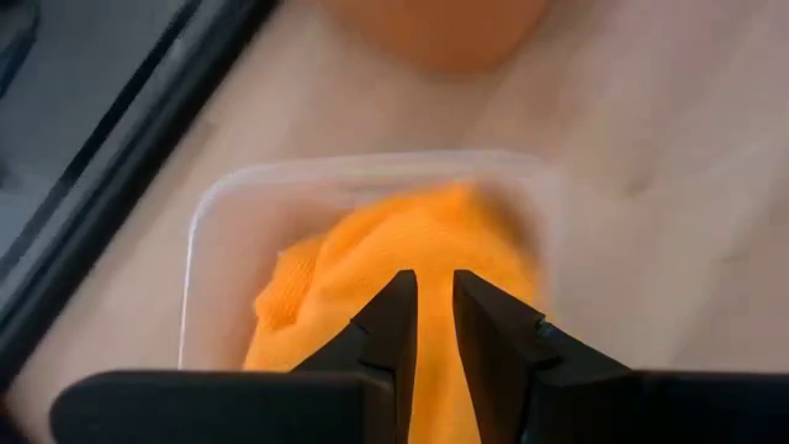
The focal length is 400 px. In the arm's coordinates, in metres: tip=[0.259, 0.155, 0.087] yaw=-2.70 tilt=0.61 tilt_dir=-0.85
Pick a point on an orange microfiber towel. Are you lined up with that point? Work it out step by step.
Orange microfiber towel: pixel (434, 232)
Where the gripper would land if lowered straight down: (444, 301)
Gap right in the picture ≈ -0.004 m
Gap up in the picture ≈ 0.025 m
Picture right, in the arm's axes = (cos(yaw), sin(yaw)) = (cos(-2.70), sin(-2.70)) = (-0.904, -0.427)
Picture up, in the arm's axes = (-sin(yaw), cos(yaw)) = (0.427, -0.904)
Move = gap right × picture right + gap up × picture up = -0.004 × (-0.904, -0.427) + 0.025 × (0.427, -0.904) = (0.014, -0.021) m
Target = tip + move = (0.259, 0.155) + (0.014, -0.021) = (0.273, 0.134) m
Length of the move = √(0.014² + (-0.021)²) = 0.025 m
Lined up (within 0.02 m)? 0.025 ≥ 0.02, so no
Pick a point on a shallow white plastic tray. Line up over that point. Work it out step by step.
Shallow white plastic tray: pixel (277, 202)
Where the gripper would land if lowered straight down: (444, 301)
Gap right in the picture ≈ -0.105 m
Gap up in the picture ≈ 0.063 m
Picture right, in the arm's axes = (cos(yaw), sin(yaw)) = (cos(-2.70), sin(-2.70)) = (-0.904, -0.427)
Picture up, in the arm's axes = (-sin(yaw), cos(yaw)) = (0.427, -0.904)
Move = gap right × picture right + gap up × picture up = -0.105 × (-0.904, -0.427) + 0.063 × (0.427, -0.904) = (0.122, -0.012) m
Target = tip + move = (0.259, 0.155) + (0.122, -0.012) = (0.381, 0.143) m
Length of the move = √(0.122² + (-0.012)²) = 0.123 m
Lined up already (within 0.02 m)? 0.123 ≥ 0.02, so no
